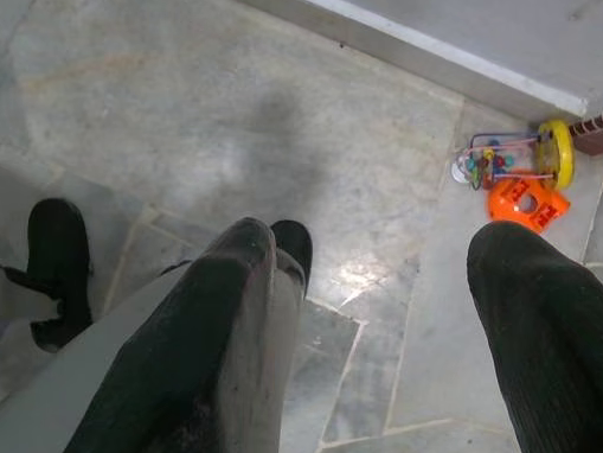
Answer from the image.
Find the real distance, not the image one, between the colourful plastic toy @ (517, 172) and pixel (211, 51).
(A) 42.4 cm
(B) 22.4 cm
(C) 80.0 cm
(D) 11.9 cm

A

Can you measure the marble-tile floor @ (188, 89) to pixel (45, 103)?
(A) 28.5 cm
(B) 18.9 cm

B

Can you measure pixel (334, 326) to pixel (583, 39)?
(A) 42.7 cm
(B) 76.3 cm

A

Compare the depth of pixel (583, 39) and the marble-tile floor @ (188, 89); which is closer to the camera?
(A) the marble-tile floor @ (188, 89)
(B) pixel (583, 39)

B

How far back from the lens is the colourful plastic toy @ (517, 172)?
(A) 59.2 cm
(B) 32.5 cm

A

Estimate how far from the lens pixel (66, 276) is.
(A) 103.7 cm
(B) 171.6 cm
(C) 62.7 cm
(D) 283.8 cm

C

